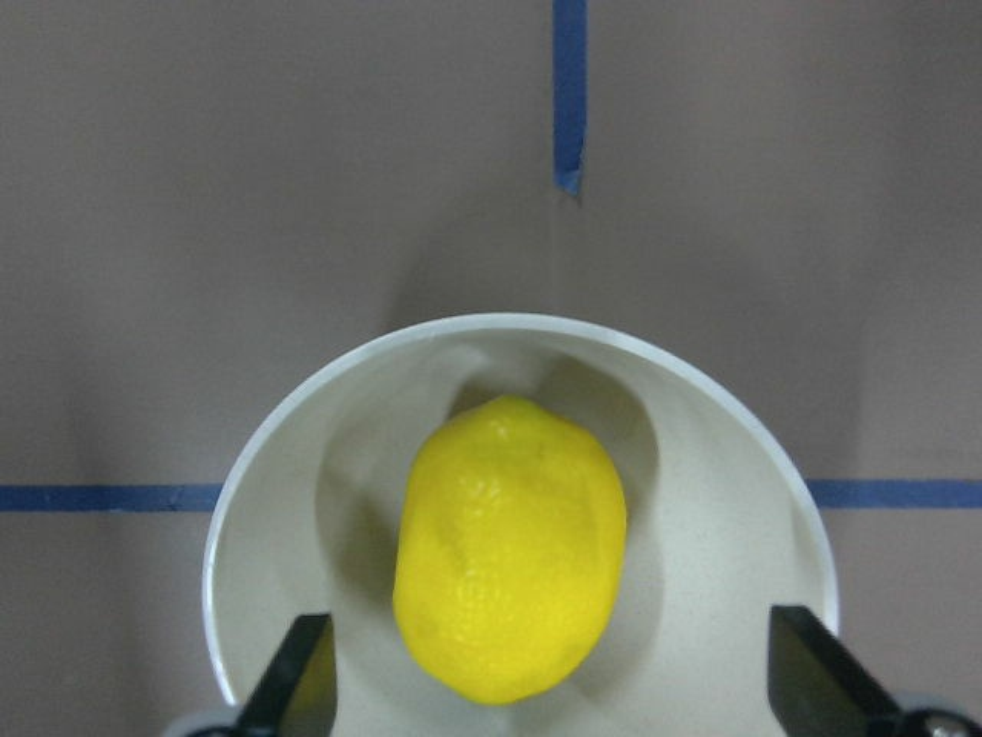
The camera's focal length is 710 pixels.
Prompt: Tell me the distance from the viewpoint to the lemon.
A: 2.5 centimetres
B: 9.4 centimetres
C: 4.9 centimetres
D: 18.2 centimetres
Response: D

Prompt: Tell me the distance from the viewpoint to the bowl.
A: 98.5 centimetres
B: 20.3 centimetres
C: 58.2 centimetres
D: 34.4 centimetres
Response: B

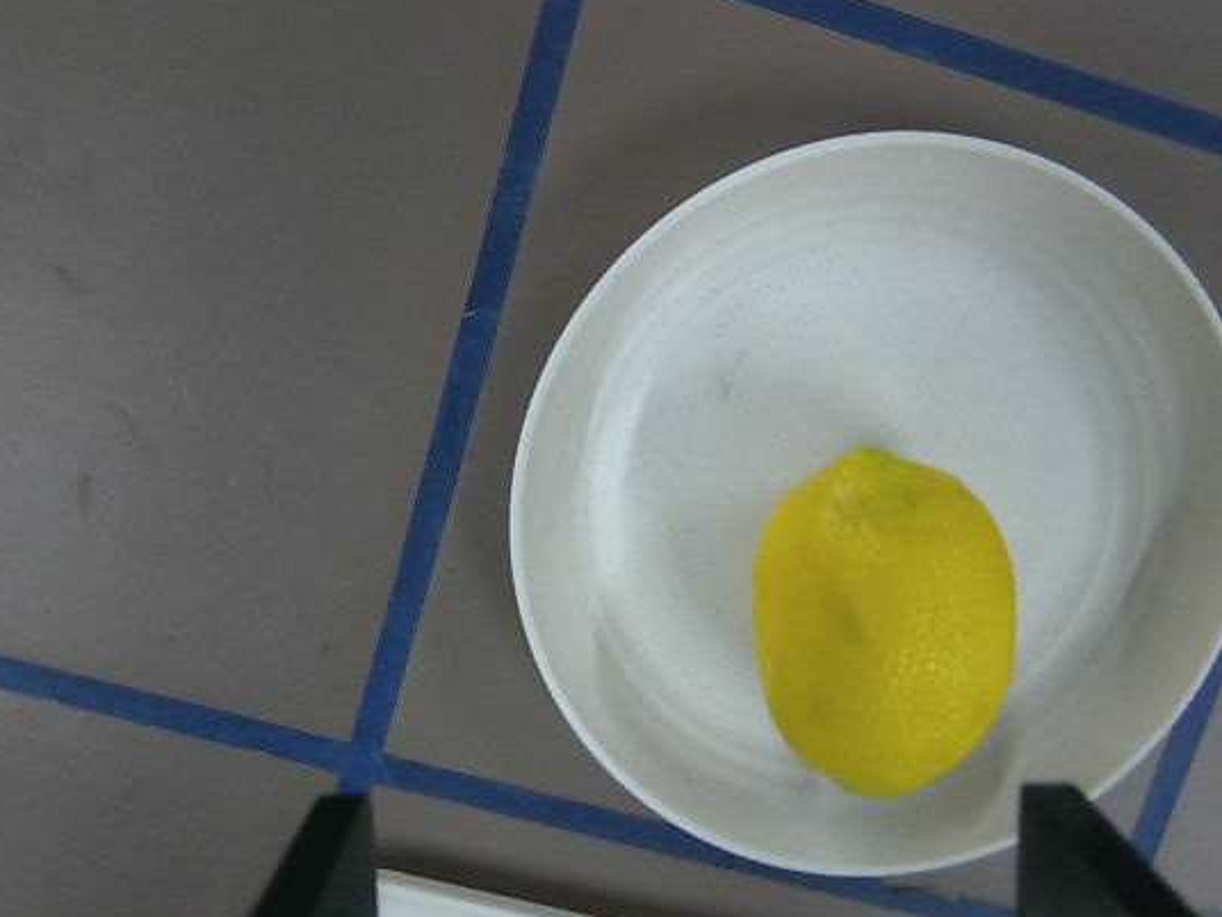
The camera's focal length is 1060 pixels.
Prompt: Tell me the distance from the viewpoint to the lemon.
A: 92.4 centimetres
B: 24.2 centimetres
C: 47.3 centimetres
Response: B

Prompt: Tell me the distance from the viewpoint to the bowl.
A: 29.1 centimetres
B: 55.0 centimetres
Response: A

